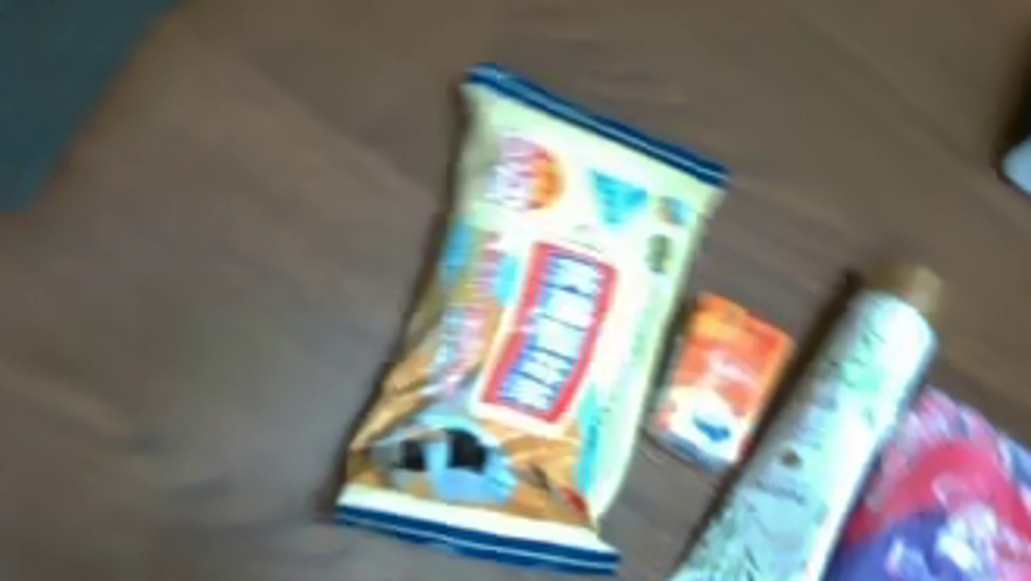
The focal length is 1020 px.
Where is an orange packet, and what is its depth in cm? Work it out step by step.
Position in the image: (732, 354)
Edge pixels: (684, 453), (749, 314)
Apparent size = √((749 - 684)² + (453 - 314)²) = 153 px
True size ≈ 7.8 cm
Distance from the camera = focal length × true size / apparent size = 1020 × 7.8 / 153 = 52.0 cm
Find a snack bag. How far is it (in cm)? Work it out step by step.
Position in the image: (488, 451)
Edge pixels: (470, 553), (591, 117)
Apparent size = √((591 - 470)² + (553 - 117)²) = 452 px
True size ≈ 21.4 cm
Distance from the camera = focal length × true size / apparent size = 1020 × 21.4 / 452 = 48.3 cm
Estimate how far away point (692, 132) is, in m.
0.541
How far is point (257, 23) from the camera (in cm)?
46.6
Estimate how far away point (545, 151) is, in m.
0.476
